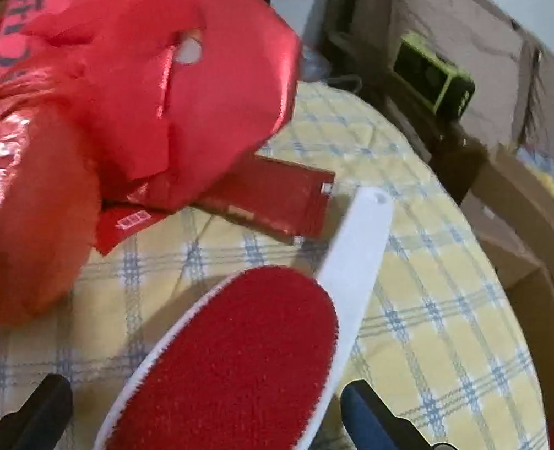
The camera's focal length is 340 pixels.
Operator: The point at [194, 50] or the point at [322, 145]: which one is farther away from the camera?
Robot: the point at [322, 145]
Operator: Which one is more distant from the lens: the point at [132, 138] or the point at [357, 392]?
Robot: the point at [132, 138]
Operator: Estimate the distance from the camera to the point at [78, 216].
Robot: 102 mm
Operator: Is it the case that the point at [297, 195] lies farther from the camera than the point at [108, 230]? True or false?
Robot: true
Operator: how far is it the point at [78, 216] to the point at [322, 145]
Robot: 193 mm
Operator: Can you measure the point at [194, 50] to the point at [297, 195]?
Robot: 94 mm
